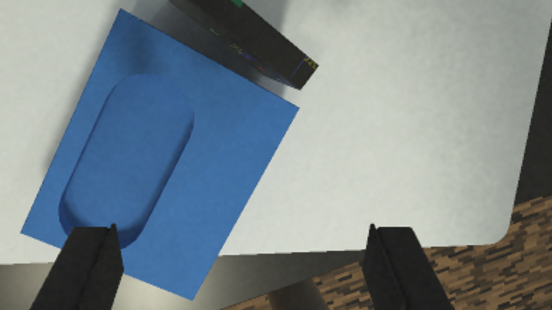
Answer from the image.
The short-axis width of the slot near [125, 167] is 4.2 cm.
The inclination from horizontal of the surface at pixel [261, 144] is 0 deg.
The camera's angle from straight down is 17 deg.
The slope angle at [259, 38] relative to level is 0 deg.
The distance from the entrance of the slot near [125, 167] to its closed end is 1.2 cm.
